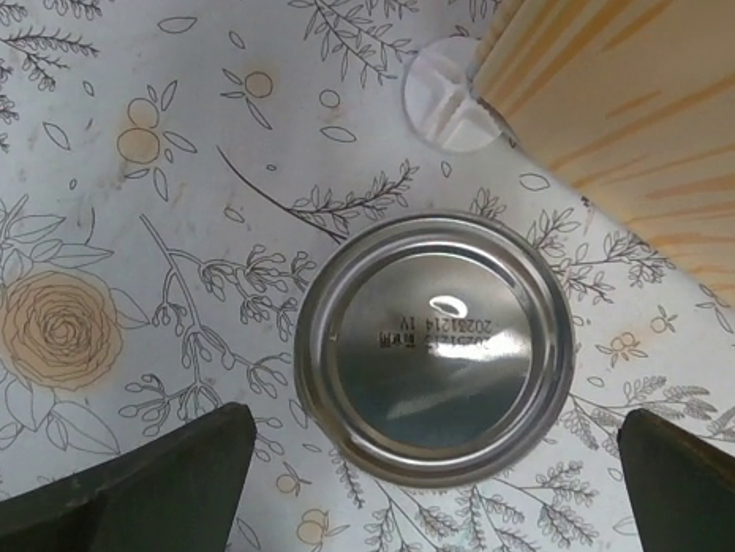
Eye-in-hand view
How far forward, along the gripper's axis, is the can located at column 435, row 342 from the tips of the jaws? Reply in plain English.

The remaining forward travel before the fingers are even with the can located at column 435, row 342 is 0.3 in.

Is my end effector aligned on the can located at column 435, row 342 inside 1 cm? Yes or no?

No

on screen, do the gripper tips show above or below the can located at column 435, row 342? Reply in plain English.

In the picture, the gripper tips are below the can located at column 435, row 342.

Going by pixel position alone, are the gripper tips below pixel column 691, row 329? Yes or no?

Yes.

